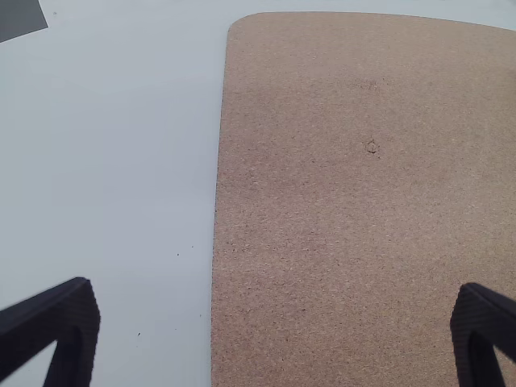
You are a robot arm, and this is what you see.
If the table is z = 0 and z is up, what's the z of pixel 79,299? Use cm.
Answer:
About 19.7 centimetres
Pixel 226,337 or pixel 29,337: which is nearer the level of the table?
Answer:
Pixel 226,337
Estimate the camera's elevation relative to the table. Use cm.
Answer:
About 28.3 centimetres
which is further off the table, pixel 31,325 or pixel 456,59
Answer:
Pixel 31,325
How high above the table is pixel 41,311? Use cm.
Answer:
About 21.2 centimetres
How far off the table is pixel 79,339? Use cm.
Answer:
About 19.3 centimetres
